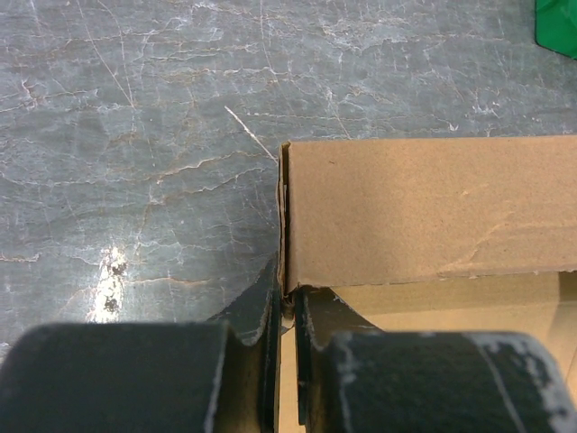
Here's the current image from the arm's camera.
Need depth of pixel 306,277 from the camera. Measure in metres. I'd say 0.096 m.
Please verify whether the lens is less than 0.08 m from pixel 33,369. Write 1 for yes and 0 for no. 1
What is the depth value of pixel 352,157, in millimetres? Pixel 352,157 sits about 113 mm away.
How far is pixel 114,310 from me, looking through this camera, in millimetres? That's 264 mm.
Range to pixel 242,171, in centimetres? Approximately 30.5 cm.
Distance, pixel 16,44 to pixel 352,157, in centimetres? The distance is about 29.5 cm.
